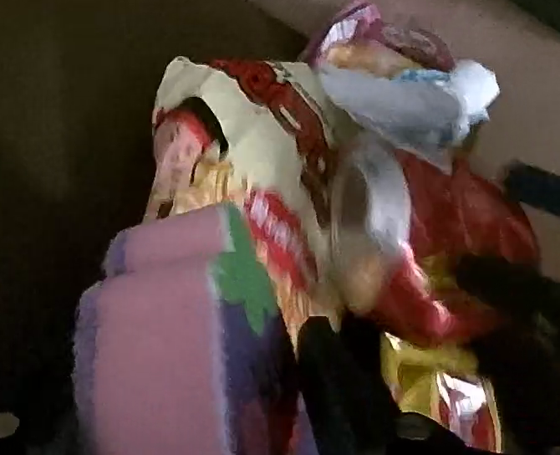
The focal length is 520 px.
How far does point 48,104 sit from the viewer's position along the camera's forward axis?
0.171 metres

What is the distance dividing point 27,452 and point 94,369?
1.9cm

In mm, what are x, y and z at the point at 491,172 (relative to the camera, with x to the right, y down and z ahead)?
(148, -35, 337)

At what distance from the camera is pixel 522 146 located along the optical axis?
0.316m

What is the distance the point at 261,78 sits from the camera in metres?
0.187

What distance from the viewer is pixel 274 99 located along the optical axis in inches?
7.25

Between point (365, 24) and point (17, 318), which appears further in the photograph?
point (365, 24)

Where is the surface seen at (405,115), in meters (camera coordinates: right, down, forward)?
(0.054, -0.046, 0.209)

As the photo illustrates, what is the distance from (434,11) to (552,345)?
0.634ft

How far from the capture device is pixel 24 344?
0.427 feet

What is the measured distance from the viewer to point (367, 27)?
25.6cm

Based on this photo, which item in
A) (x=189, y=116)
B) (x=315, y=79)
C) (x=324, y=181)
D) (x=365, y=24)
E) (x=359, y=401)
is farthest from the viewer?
(x=365, y=24)

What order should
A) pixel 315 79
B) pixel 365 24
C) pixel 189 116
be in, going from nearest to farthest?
1. pixel 189 116
2. pixel 315 79
3. pixel 365 24

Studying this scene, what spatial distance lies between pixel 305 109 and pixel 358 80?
0.035 m

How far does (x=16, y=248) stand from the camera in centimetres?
14.1

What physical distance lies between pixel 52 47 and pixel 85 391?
0.157 meters

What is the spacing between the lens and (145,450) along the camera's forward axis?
7.5 cm

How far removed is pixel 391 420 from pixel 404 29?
0.750ft

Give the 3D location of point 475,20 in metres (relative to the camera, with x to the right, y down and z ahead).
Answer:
(0.113, -0.113, 0.260)

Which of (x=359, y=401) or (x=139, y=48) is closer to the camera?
(x=359, y=401)

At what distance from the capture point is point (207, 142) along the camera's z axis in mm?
158

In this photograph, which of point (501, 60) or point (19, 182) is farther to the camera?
point (501, 60)

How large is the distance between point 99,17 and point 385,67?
13.7 centimetres
